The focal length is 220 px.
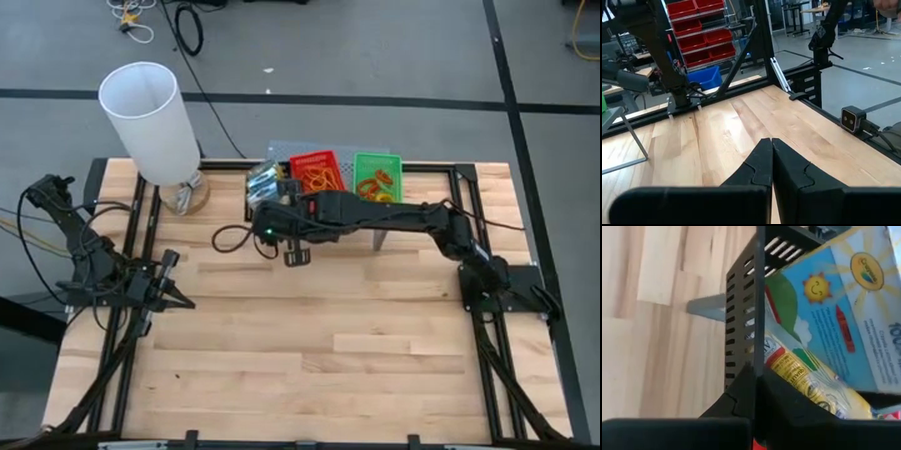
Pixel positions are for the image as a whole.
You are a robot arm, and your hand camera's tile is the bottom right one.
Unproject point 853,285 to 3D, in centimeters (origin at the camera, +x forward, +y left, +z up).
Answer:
(11.1, -5.1, 2.6)

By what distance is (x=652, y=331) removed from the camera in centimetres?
26.8

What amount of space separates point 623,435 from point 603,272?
26.6cm

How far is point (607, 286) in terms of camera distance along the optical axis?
0.24 metres

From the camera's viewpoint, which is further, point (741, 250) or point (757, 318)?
point (741, 250)

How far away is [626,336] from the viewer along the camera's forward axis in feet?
0.82

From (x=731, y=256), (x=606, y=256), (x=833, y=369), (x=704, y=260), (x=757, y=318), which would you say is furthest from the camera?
(x=731, y=256)

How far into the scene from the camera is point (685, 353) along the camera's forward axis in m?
0.30

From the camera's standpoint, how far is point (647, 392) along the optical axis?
0.27 meters

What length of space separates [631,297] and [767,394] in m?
0.24

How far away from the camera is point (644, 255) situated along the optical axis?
0.26 m

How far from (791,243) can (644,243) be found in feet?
0.67

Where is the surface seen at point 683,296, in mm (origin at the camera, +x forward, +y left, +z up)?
(292, 93, 57)

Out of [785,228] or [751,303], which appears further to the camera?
[785,228]

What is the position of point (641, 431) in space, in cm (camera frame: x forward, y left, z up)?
(3.2, 1.7, -1.4)

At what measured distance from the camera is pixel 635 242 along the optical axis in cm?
25.3

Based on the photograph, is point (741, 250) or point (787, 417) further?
point (741, 250)

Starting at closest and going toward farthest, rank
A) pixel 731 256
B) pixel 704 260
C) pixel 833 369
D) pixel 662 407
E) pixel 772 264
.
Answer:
pixel 833 369 → pixel 772 264 → pixel 662 407 → pixel 704 260 → pixel 731 256

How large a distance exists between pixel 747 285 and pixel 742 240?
26.1cm

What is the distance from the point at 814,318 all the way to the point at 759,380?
0.06 metres

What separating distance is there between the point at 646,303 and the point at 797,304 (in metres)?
0.21

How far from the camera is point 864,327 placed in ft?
0.38

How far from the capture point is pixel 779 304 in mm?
135
